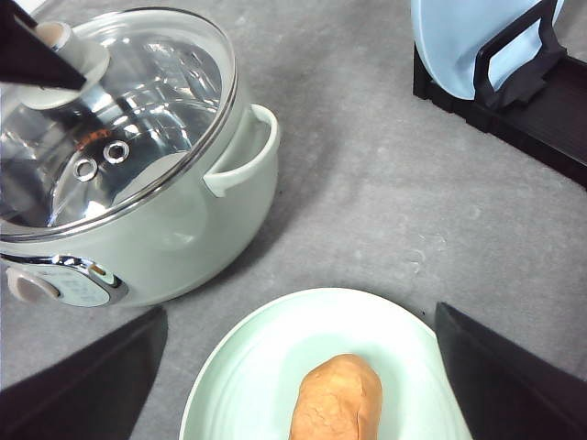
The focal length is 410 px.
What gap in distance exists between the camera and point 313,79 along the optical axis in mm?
497

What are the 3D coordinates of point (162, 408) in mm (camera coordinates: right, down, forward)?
(-108, 148, 326)

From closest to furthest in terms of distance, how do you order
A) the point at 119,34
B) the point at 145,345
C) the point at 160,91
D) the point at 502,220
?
the point at 145,345 → the point at 502,220 → the point at 119,34 → the point at 160,91

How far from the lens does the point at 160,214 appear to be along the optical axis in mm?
275

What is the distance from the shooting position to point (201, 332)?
0.353 m

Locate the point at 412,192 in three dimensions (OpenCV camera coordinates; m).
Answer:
(0.102, -0.024, 0.384)

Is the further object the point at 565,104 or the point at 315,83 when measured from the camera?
the point at 315,83

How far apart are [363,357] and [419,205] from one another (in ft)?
0.476

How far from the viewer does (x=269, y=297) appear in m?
0.358

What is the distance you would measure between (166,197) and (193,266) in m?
0.073

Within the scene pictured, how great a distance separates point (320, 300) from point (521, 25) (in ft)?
0.977

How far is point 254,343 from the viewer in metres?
0.324

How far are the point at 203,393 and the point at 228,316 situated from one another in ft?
0.225

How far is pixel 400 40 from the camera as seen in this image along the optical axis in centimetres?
50.1

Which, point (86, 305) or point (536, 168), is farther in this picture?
point (536, 168)

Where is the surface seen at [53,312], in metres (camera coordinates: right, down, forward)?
(-0.233, 0.088, 0.393)

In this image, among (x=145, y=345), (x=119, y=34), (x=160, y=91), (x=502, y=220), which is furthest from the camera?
(x=160, y=91)

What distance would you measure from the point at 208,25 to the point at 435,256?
0.881 ft

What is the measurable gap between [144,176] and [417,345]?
308 millimetres

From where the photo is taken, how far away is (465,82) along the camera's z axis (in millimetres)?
389

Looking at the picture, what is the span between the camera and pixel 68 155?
417 mm

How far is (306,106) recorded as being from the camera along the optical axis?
1.552 feet
